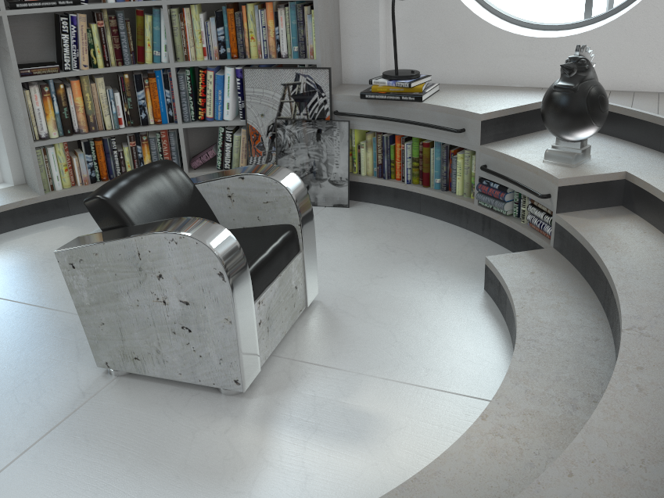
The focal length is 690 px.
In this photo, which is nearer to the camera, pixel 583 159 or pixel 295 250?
pixel 295 250

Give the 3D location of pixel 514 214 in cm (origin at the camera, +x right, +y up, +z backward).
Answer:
(97, 18, -367)

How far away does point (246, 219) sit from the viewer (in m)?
3.08

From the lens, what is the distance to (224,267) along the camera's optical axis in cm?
239

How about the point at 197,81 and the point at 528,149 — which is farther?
the point at 197,81

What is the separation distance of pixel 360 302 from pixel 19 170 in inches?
105

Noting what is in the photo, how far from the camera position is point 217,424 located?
2.48 m

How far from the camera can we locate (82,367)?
9.39 ft

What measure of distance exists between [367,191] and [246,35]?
1257 millimetres

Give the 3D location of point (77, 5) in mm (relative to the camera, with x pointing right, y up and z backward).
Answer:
(-1511, 1447, -4095)

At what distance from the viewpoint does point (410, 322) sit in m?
3.07

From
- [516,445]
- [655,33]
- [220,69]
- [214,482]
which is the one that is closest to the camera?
[516,445]

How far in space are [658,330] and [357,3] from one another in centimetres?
293

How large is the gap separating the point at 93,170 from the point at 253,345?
7.99 feet

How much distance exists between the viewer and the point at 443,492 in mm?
1895

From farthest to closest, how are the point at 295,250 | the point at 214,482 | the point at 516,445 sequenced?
the point at 295,250
the point at 214,482
the point at 516,445

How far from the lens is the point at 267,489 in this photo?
7.16 feet

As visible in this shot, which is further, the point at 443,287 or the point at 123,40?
the point at 123,40

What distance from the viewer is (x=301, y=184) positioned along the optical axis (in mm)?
3058

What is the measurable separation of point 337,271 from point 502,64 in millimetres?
1779

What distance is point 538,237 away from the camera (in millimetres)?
3431

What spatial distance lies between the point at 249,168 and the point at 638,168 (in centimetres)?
183

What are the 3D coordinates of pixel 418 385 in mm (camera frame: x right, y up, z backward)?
(330, -515, -2641)
